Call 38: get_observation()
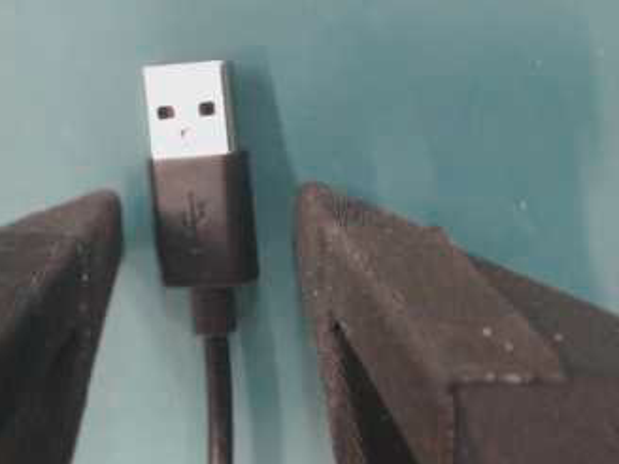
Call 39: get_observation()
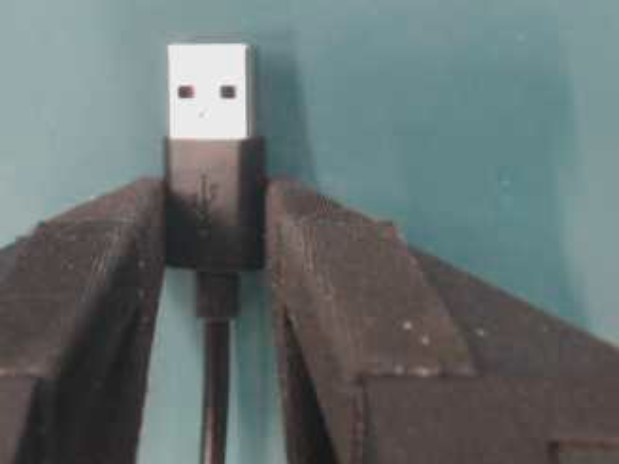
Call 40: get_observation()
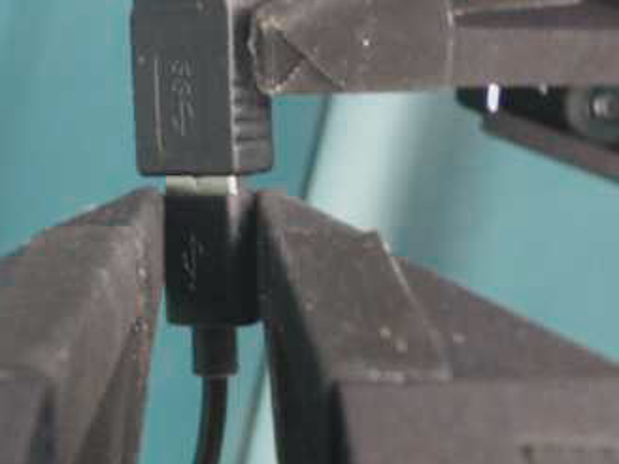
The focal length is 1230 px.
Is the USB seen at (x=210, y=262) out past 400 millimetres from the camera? no
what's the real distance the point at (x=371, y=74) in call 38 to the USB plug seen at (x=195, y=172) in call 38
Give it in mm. 27 millimetres
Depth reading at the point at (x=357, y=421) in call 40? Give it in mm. 75 millimetres
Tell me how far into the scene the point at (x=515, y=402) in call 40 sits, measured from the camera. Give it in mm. 77 millimetres
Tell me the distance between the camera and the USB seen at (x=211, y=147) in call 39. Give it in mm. 157 millimetres
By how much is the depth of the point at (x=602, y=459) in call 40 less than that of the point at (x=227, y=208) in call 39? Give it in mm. 85 millimetres
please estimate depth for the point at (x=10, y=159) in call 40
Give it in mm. 392 millimetres
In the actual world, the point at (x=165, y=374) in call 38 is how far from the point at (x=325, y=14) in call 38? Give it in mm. 52 millimetres
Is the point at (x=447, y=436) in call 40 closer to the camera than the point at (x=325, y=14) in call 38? yes
